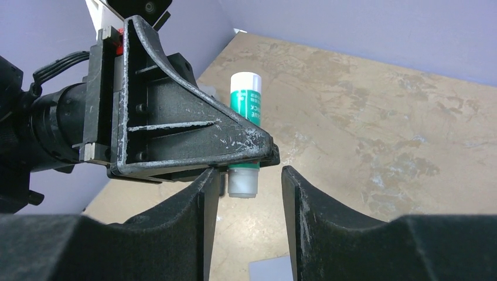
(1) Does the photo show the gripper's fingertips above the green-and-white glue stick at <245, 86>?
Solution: No.
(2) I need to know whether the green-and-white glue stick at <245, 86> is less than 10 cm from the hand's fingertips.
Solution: Yes.
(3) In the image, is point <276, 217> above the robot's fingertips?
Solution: No.
